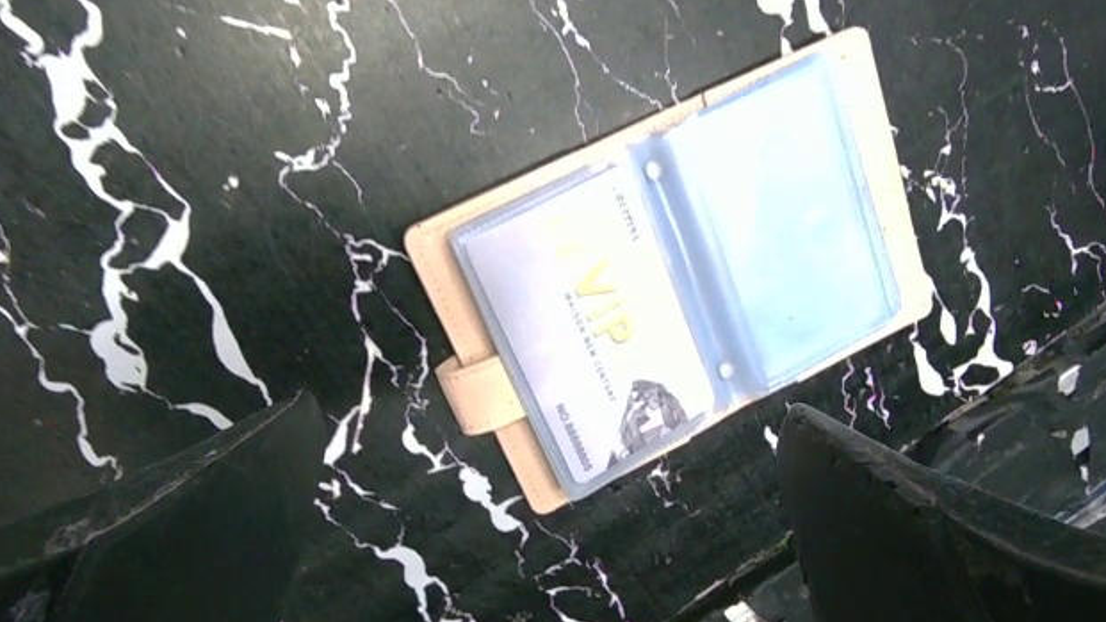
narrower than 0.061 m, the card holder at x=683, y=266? no
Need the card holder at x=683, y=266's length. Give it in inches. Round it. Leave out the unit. 7
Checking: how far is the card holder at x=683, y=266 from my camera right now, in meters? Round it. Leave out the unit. 0.24
